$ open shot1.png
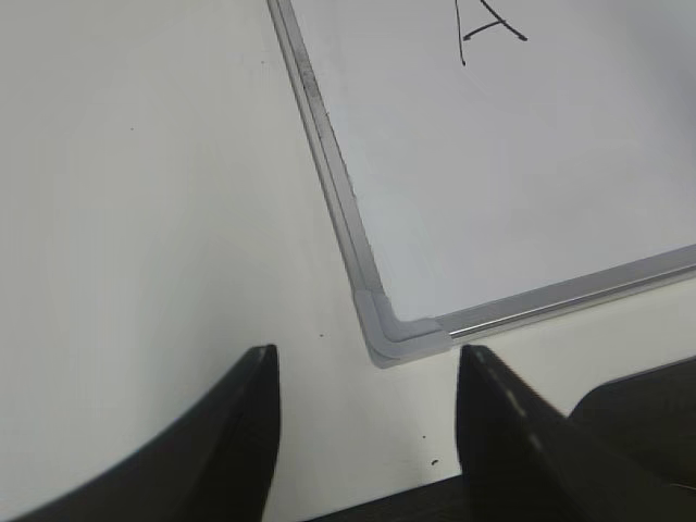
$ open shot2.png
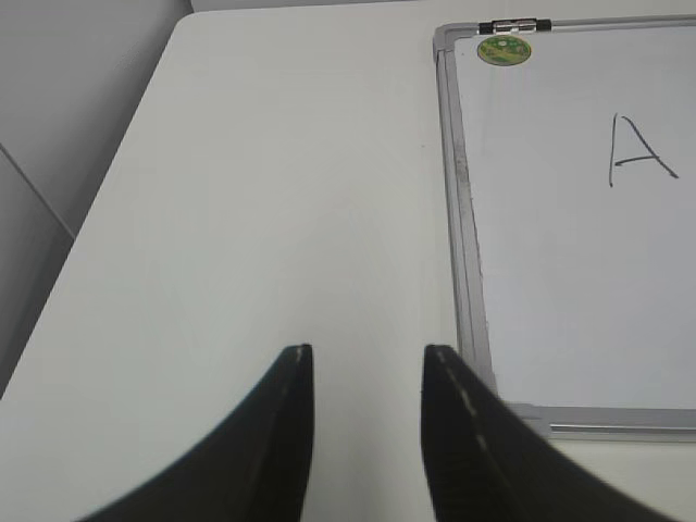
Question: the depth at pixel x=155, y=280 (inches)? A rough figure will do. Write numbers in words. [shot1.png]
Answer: Fourteen inches.

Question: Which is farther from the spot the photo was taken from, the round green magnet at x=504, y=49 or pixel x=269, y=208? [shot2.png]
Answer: The round green magnet at x=504, y=49.

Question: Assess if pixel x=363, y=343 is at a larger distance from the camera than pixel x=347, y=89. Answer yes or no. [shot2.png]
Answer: No.

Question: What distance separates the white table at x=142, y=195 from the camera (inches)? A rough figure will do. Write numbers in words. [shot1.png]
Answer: Fifteen inches.

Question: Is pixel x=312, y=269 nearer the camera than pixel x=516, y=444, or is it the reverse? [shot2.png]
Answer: Pixel x=516, y=444.

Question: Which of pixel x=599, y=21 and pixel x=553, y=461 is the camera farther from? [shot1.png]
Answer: Pixel x=599, y=21.

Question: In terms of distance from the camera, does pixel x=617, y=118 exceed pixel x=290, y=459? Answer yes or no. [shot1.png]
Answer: Yes.

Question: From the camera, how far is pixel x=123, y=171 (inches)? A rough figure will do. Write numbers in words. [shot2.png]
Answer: Twenty inches.

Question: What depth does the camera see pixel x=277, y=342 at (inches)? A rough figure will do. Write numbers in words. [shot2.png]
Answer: Fifteen inches.

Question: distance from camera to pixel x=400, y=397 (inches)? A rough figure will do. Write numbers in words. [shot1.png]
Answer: Twelve inches.

